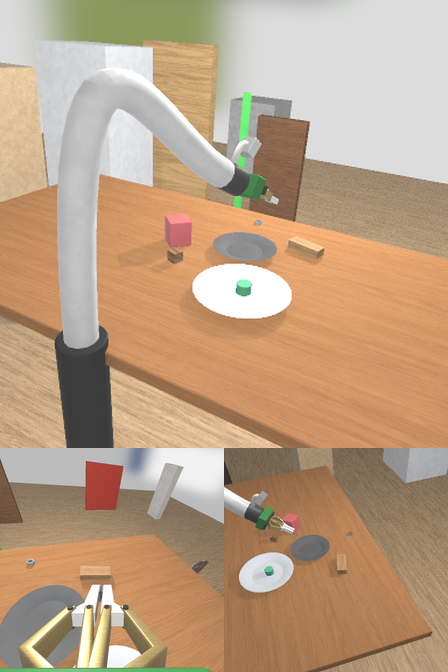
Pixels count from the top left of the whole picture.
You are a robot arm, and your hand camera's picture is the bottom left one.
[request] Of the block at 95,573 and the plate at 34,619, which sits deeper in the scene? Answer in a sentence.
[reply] Comparing the block at 95,573 with the plate at 34,619, the object at greater depth is the block.
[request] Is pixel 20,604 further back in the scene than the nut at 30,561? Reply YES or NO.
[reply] NO.
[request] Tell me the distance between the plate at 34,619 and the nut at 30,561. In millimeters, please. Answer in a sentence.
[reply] Measured point to point, the plate at 34,619 and the nut at 30,561 are 193 millimeters apart.
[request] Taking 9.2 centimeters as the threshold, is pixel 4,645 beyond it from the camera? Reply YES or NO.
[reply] YES.
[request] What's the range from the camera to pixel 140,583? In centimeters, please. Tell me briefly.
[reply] The z-distance from the camera to pixel 140,583 is 39.7 centimeters.
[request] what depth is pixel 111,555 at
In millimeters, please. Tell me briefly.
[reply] Measured from the camera, pixel 111,555 is 471 millimeters away.
